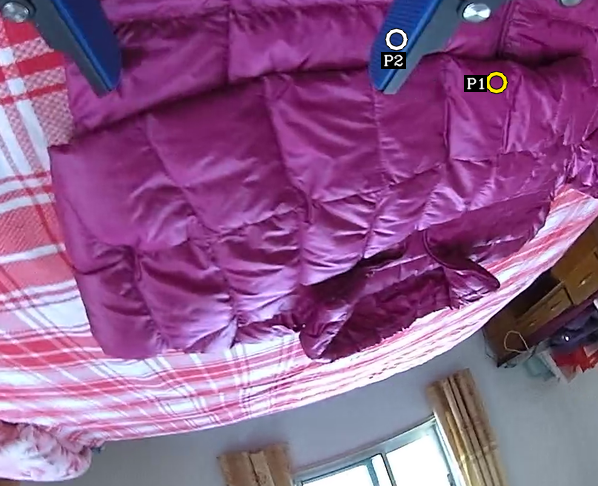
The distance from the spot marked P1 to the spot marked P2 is 10.2 cm.
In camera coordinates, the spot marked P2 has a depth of 9.0 cm.
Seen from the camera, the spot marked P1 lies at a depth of 15.7 cm.
